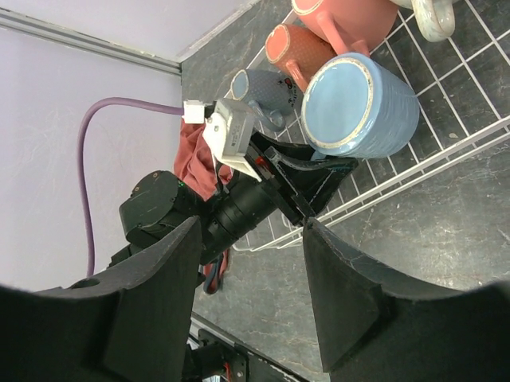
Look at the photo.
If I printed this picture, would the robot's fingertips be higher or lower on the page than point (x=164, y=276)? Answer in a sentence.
In the picture, the robot's fingertips appear higher than point (x=164, y=276).

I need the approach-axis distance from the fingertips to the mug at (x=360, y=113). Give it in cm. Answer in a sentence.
The forward offset of the mug at (x=360, y=113) from the gripper's fingertips along the tool axis is 15.9 centimeters.

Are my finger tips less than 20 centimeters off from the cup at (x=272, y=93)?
no

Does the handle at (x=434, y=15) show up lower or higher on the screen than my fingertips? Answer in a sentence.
The handle at (x=434, y=15) is higher in the image.

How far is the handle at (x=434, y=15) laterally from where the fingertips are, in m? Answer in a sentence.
To line the gripper up with the handle at (x=434, y=15), it needs to move 0.160 meters to the right.

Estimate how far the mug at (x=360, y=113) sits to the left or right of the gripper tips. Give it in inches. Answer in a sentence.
The lateral shift required before the jaws line up with the mug at (x=360, y=113) is 4.0 inches to the right.

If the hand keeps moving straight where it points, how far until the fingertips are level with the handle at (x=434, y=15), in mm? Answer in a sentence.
The remaining forward travel before the fingers are even with the handle at (x=434, y=15) is 208 millimeters.

